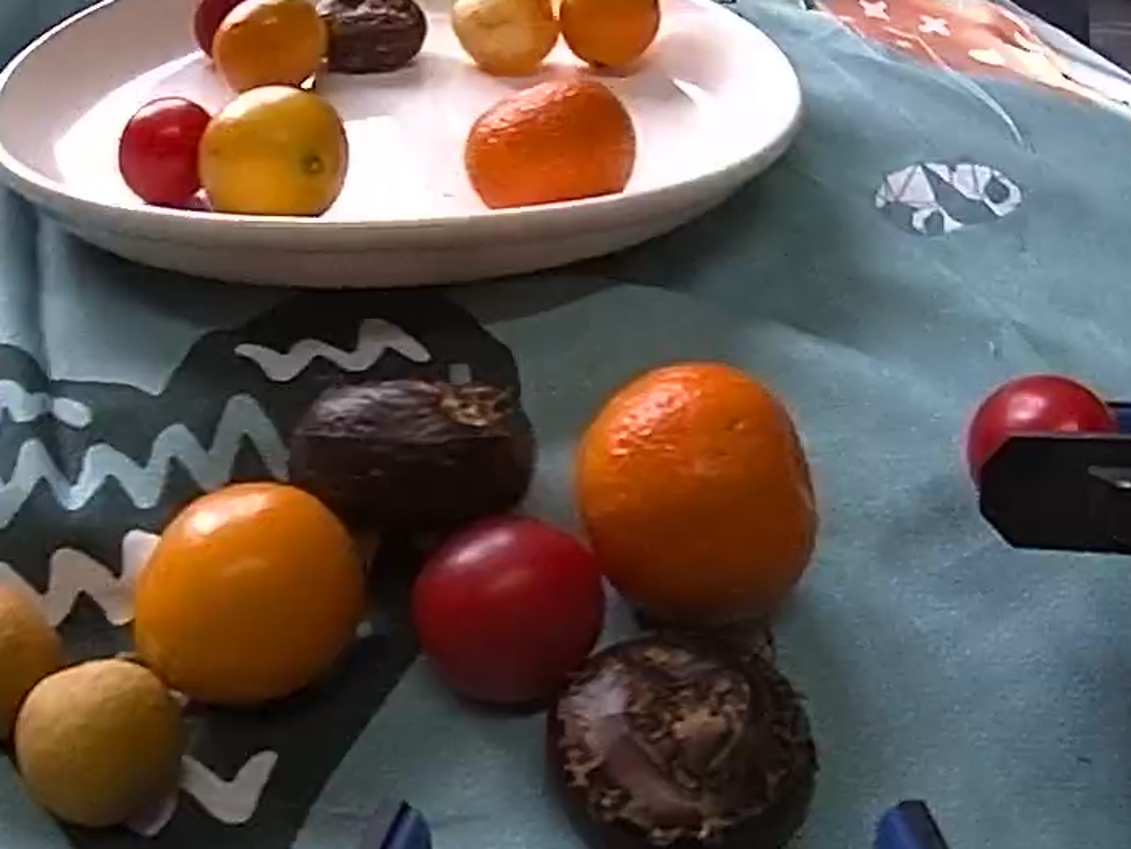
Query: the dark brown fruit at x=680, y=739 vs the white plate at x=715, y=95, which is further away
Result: the white plate
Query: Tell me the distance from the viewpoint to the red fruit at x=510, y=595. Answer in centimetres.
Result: 15.4 centimetres
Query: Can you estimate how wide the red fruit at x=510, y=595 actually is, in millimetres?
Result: 31 millimetres
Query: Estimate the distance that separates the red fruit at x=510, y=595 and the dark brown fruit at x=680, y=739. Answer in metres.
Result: 0.035 metres
